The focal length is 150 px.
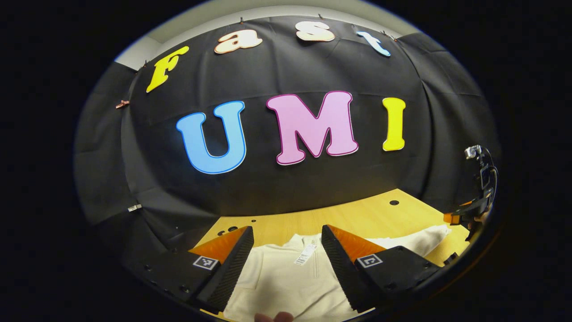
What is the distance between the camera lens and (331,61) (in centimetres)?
44.5

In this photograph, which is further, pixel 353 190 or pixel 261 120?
pixel 353 190

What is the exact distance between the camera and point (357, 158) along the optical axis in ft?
1.90

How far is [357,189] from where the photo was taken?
635mm

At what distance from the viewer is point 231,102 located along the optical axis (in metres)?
0.49

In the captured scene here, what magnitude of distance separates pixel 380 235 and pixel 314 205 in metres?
0.36

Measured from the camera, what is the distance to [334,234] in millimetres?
113

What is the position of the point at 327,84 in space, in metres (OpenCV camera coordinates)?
(0.174, -0.371, 0.481)

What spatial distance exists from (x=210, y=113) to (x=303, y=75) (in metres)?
0.41

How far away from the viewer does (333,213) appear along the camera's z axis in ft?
2.07

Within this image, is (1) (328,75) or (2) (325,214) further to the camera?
(2) (325,214)

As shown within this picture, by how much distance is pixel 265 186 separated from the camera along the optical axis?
0.63 metres

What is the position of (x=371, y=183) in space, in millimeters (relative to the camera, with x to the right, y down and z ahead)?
(436, 105, 629)

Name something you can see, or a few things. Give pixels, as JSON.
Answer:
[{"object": "cream garment", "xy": [290, 281]}]

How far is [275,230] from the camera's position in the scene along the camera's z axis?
56.9 cm

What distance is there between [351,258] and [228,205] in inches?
27.27

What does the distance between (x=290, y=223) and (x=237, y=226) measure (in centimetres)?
26.7
